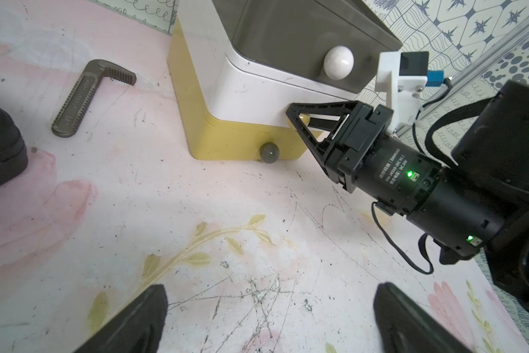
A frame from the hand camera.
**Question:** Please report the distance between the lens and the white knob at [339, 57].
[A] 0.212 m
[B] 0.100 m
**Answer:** [A]

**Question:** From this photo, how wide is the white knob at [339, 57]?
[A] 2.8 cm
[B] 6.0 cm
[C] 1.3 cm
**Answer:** [A]

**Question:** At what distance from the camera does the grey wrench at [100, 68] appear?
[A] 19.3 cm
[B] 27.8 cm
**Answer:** [B]

